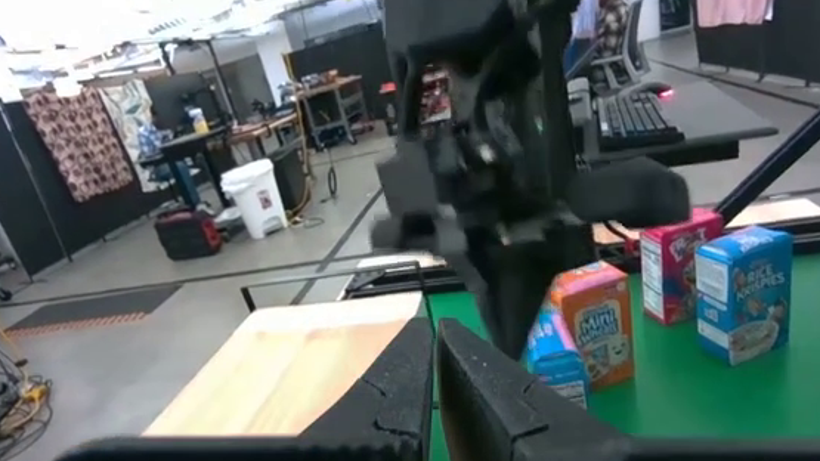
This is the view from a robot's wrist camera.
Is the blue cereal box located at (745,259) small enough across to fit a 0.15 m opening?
Yes.
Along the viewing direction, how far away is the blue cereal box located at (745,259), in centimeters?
Close to 43.8 cm.
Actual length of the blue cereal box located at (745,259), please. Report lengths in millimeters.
Looks like 133 mm.
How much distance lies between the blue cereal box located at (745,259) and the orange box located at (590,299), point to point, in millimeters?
Roughly 143 mm in a straight line.
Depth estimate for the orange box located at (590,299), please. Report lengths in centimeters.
45.7 cm from the camera.
